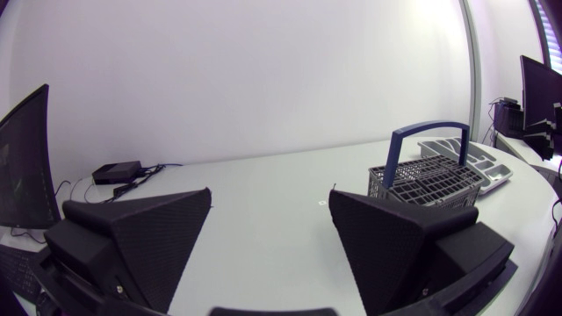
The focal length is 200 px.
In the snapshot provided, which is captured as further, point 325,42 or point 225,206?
point 325,42

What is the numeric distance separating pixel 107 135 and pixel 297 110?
908mm

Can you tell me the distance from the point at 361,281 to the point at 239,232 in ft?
1.196

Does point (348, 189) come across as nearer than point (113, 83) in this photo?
Yes

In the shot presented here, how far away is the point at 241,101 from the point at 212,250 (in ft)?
1.838

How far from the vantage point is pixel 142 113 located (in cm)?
72.0

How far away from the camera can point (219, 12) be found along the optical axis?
64.2 centimetres

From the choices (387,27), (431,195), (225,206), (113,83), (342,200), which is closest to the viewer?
(342,200)

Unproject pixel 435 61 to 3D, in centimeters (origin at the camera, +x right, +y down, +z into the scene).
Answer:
(91.6, -45.8, 77.2)

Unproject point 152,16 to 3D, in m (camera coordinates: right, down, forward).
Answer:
(-0.511, -0.540, 0.603)

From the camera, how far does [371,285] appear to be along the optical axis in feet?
0.176

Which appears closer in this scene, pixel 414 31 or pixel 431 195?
pixel 431 195

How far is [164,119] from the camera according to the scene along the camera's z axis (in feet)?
2.428

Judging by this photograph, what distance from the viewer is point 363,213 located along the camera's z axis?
0.069 m

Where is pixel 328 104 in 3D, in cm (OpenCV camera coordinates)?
(23.2, -16.2, 79.0)

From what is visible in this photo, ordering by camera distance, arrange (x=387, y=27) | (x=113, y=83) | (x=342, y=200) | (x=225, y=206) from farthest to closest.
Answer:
(x=387, y=27)
(x=113, y=83)
(x=225, y=206)
(x=342, y=200)

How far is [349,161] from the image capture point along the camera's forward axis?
67.3cm

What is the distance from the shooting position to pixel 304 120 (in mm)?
800

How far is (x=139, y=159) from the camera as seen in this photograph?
30.40 inches

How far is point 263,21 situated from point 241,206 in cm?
66.3

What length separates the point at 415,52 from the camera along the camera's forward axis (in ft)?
2.468

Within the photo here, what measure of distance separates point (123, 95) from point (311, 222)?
2.905 feet

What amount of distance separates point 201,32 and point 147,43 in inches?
9.69
